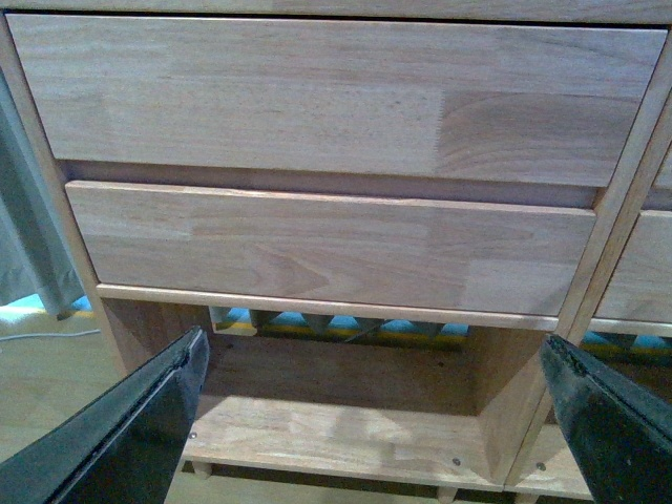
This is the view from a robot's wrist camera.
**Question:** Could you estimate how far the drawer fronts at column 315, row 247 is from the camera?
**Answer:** Looks like 44.7 cm.

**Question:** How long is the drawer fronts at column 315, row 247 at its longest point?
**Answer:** Approximately 53.7 cm.

